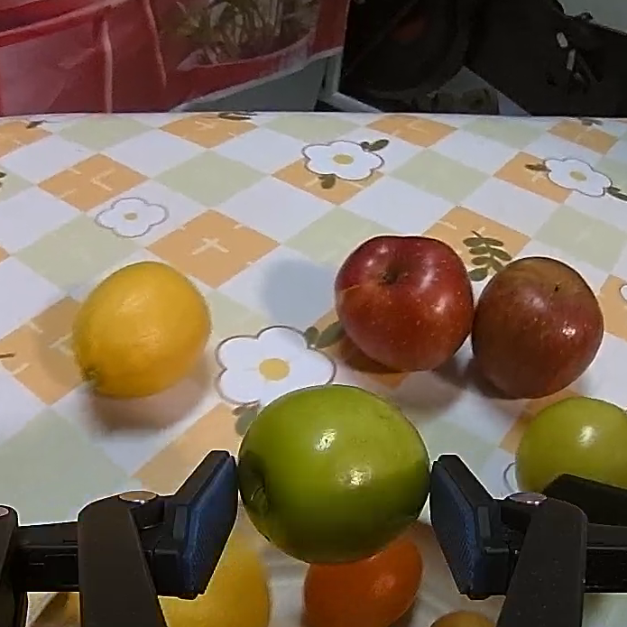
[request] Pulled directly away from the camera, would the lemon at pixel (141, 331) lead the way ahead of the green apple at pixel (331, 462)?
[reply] yes
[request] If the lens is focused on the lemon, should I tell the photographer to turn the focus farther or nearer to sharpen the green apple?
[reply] nearer
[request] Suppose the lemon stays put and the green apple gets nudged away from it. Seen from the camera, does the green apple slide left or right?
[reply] right
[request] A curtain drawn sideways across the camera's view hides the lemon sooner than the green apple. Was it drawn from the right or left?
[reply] left
